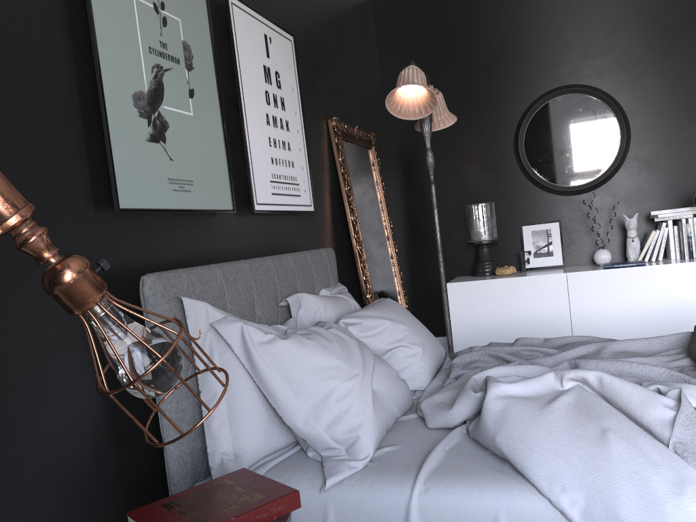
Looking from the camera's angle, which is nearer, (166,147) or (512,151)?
(166,147)

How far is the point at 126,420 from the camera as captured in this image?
2069 mm

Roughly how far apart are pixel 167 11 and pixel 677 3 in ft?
13.8

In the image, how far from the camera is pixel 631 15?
4.88 metres

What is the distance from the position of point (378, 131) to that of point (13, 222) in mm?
4773

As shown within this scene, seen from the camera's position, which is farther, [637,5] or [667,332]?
[637,5]

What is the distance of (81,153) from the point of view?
199 centimetres

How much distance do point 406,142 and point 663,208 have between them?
7.36 ft

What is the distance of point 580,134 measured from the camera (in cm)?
506

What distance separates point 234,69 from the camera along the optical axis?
292 cm

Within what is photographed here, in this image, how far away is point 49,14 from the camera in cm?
191

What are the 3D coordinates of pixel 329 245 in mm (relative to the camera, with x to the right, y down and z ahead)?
(-120, -182, 4017)

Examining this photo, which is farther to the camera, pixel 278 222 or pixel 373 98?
pixel 373 98

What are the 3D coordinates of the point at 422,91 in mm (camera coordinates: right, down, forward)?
(466, -1136, 3770)

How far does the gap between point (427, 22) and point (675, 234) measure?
278 cm

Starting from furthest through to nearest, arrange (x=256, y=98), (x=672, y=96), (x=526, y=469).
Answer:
1. (x=672, y=96)
2. (x=256, y=98)
3. (x=526, y=469)

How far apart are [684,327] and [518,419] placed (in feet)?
10.4

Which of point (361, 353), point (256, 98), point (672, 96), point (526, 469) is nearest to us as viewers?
point (526, 469)

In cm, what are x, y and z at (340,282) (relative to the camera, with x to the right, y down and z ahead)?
(-5, 6, 415)

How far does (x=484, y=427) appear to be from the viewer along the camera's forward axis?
6.36ft

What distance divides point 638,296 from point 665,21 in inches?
88.2

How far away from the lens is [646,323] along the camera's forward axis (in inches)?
175

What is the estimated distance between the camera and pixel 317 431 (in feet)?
6.72
